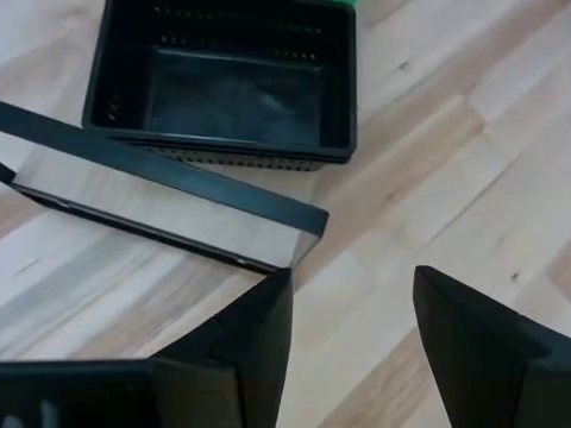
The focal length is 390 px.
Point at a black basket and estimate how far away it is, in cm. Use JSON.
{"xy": [223, 83], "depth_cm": 29.3}
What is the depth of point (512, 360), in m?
0.061
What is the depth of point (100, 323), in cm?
28.5
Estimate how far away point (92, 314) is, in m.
0.286
